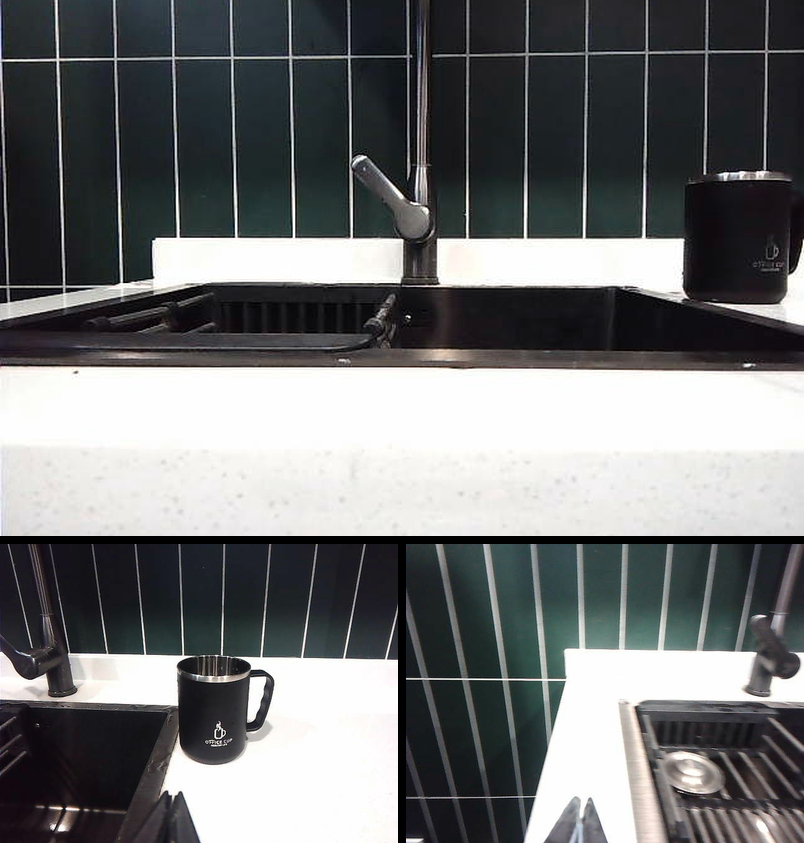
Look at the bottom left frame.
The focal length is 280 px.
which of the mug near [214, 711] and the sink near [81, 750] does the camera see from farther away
The sink.

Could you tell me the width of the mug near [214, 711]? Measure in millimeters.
114 mm.

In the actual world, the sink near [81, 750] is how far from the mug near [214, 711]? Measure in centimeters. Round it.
30 cm.

